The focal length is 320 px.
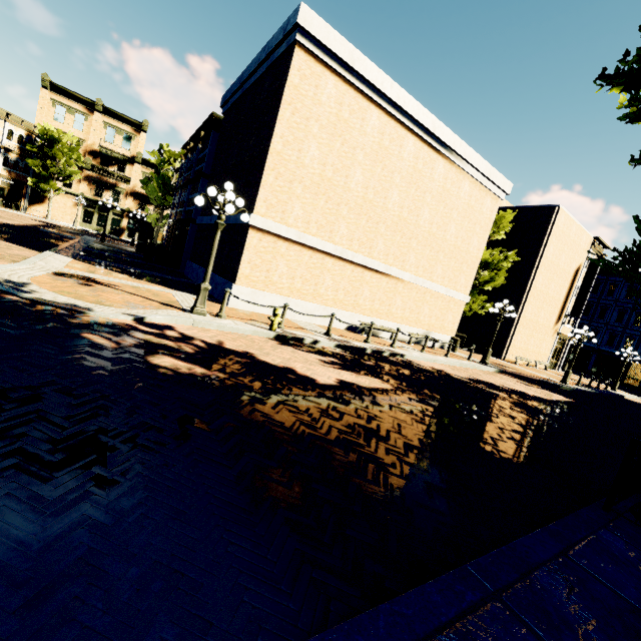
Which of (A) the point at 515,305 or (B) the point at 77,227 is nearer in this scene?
(A) the point at 515,305

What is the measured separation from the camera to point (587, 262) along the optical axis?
2794 centimetres

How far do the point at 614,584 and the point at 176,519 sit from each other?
3759 millimetres

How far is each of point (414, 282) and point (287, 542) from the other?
15721 millimetres

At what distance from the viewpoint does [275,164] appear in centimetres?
1167

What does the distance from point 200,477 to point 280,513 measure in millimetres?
785

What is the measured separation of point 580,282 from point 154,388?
34.8 m

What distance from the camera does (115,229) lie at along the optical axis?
43094mm

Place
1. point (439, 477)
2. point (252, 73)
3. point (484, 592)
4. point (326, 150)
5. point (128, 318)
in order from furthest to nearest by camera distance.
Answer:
point (252, 73)
point (326, 150)
point (128, 318)
point (439, 477)
point (484, 592)

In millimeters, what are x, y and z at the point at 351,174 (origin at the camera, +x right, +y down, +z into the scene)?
(1276, -6085, 13383)

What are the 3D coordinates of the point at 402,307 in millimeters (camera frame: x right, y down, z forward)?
(4322, -663, 16969)

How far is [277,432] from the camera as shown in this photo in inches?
159

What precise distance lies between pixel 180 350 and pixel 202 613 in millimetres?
4826

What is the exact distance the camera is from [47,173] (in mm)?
37250

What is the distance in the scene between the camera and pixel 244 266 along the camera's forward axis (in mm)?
12016

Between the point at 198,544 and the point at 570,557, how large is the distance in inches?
132

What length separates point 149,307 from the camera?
8.30 metres

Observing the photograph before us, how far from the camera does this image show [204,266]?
635 inches

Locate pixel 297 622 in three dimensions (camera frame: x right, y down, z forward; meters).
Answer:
(-0.13, 1.79, 1.90)

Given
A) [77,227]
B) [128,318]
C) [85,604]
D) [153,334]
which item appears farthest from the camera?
[77,227]

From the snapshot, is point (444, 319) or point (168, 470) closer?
point (168, 470)

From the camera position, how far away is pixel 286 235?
40.9 ft

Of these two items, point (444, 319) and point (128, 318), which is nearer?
point (128, 318)
